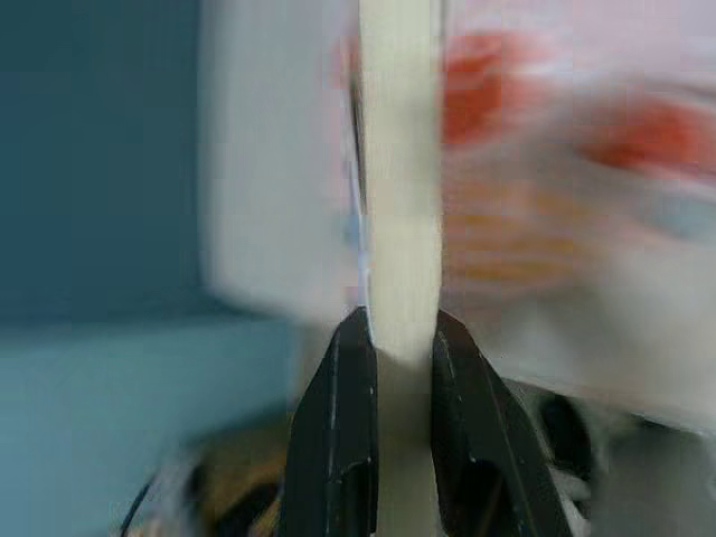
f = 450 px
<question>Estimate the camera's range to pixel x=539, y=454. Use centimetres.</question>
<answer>roughly 6.6 cm</answer>
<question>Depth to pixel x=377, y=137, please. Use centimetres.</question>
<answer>roughly 8.3 cm</answer>
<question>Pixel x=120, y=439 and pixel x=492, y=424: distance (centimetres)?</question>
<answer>roughly 97.7 cm</answer>
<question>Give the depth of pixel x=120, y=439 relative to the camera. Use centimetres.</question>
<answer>roughly 86.1 cm</answer>
